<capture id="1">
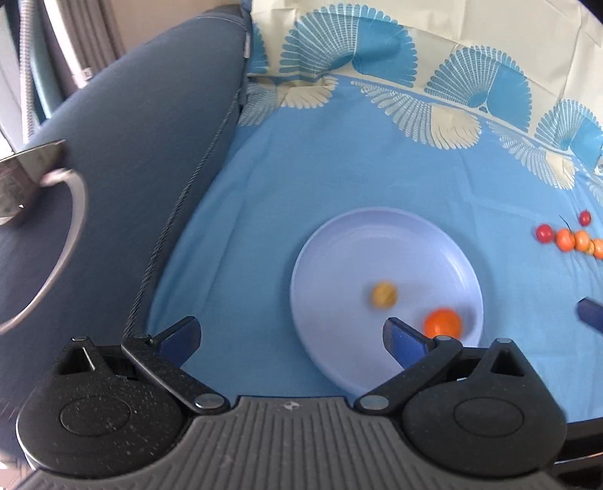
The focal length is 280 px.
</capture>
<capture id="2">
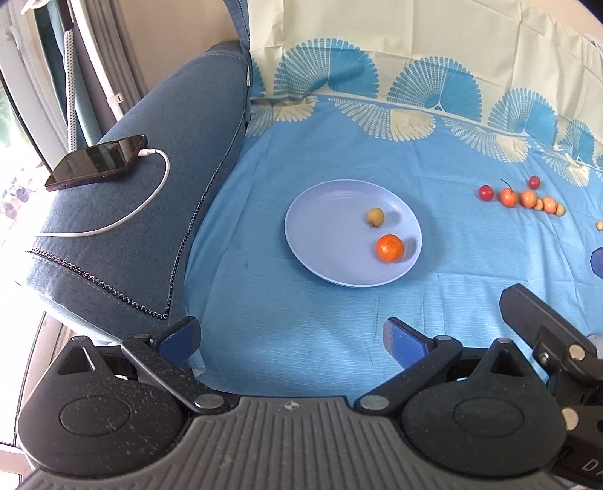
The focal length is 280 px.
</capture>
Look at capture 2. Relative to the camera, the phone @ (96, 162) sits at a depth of 0.272 metres.
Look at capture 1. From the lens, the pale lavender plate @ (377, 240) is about 0.285 metres away.
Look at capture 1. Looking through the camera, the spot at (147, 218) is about 0.229 metres away.
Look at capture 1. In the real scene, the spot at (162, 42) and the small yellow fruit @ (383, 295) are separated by 0.436 metres, point to point.
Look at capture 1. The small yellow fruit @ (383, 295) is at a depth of 0.248 metres.
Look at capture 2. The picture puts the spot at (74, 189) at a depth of 0.255 metres.
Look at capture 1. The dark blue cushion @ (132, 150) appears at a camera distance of 0.204 metres.
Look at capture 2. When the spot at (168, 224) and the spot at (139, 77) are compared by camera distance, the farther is the spot at (139, 77).
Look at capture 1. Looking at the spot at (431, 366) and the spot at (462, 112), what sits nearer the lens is the spot at (431, 366).
